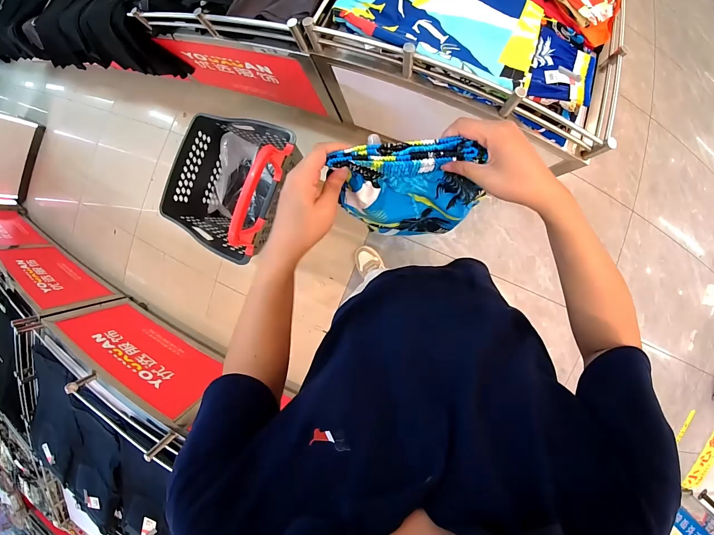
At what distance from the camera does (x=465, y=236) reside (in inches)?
54.50

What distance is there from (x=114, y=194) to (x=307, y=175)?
1851 millimetres

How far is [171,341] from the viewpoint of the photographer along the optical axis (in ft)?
4.498

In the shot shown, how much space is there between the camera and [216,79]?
1.146m

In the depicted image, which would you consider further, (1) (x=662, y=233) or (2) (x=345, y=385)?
(1) (x=662, y=233)

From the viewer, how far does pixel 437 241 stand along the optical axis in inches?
54.67

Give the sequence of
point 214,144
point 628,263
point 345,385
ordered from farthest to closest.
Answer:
point 628,263 → point 214,144 → point 345,385

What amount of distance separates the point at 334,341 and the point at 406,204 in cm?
19.9

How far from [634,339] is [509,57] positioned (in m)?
0.646

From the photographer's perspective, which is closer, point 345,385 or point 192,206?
point 345,385

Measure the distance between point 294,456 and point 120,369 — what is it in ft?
3.613

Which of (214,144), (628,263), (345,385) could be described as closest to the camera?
(345,385)

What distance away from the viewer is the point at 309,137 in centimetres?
160.3

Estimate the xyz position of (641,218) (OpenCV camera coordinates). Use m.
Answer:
(1.424, -0.235, 1.278)

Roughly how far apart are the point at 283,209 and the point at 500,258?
4.025ft

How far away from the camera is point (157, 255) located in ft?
5.092

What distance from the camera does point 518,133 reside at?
29.6 cm

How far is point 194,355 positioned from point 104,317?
45.9 cm

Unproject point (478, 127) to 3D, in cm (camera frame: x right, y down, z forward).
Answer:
(11.8, -13.8, 30.4)

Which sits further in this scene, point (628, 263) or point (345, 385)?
point (628, 263)

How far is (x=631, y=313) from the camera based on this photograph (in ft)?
1.009

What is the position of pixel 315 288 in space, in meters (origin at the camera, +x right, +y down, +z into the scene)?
(-0.177, 0.088, 1.474)

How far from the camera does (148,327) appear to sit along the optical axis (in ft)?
4.489
